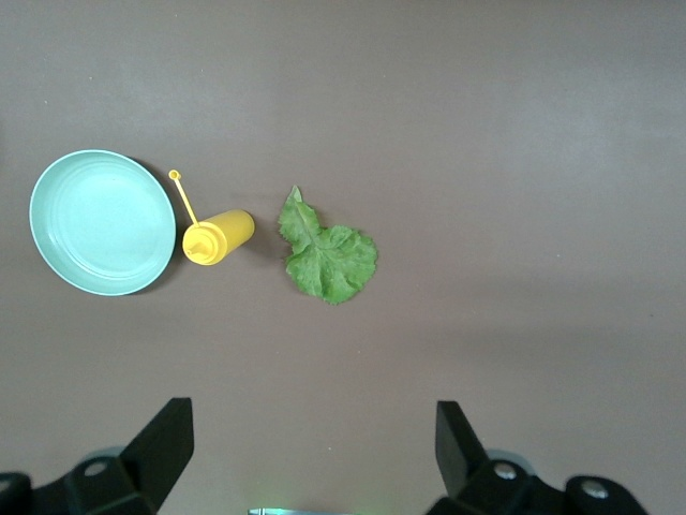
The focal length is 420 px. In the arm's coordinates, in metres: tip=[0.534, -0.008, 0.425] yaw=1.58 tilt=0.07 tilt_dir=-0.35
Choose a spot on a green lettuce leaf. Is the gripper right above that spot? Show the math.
Green lettuce leaf: at (332, 262)
Spot straight below the gripper: (342, 249)
Gap right in the picture ≈ -0.014 m
Gap up in the picture ≈ -0.018 m
Picture right, in the arm's axes = (cos(yaw), sin(yaw)) = (cos(1.58), sin(1.58)) = (-0.009, 1.000)
Picture up, in the arm's axes = (-sin(yaw), cos(yaw)) = (-1.000, -0.009)
Move = gap right × picture right + gap up × picture up = -0.014 × (-0.009, 1.000) + (-0.018) × (-1.000, -0.009) = (0.018, -0.014) m
Goal = tip + move = (0.534, -0.008) + (0.018, -0.014) = (0.552, -0.022) m
Distance to move = √(0.018² + (-0.014)²) = 0.023 m
Lined up (within 0.02 m)? 0.023 ≥ 0.02, so no
